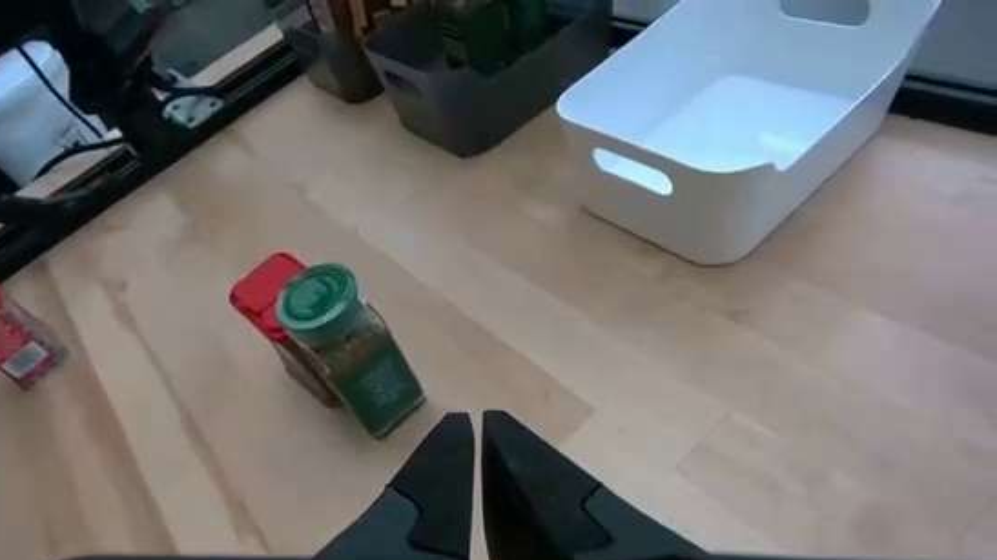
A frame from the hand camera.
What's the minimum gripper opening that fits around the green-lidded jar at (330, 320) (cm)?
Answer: I'd estimate 4.0 cm.
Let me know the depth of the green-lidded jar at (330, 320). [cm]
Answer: Around 28.7 cm.
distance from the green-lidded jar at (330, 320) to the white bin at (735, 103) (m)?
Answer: Roughly 0.367 m in a straight line.
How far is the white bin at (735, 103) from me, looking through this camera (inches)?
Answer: Close to 17.6 in.
